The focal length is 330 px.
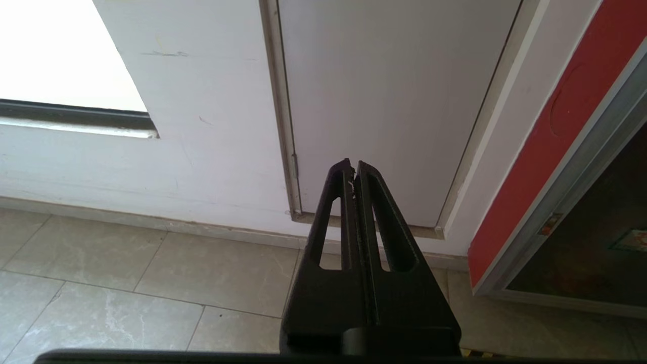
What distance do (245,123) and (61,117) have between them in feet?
2.23

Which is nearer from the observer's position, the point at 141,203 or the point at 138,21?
the point at 138,21

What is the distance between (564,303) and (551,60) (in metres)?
0.74

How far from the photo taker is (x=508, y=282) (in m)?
0.95

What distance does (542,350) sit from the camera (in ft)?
3.45

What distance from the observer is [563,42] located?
25.00 inches

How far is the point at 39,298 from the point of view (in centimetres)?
122.7

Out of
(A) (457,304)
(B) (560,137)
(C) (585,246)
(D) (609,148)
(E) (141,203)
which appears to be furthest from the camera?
(E) (141,203)

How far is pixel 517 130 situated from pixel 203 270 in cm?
116.5

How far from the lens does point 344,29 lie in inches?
28.26

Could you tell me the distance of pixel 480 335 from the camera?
109.1 cm

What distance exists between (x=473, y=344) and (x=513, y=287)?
0.838 ft

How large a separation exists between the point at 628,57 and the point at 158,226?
5.028 ft

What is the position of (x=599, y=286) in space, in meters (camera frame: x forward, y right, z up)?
(0.895, 0.777, -0.288)

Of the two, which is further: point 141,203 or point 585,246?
point 141,203

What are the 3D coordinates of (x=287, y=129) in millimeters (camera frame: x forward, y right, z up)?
(948, -99, 159)

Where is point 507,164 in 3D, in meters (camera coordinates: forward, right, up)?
(0.861, 0.493, 0.053)

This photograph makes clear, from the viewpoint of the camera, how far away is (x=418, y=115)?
2.767 feet

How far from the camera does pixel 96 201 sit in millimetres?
1373

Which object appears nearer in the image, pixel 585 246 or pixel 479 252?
pixel 585 246

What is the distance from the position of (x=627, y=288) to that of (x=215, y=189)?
128.2cm

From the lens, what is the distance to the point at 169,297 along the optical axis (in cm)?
121.8

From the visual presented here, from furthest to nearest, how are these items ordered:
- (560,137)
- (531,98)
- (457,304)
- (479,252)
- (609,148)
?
(457,304) > (479,252) > (531,98) > (560,137) > (609,148)
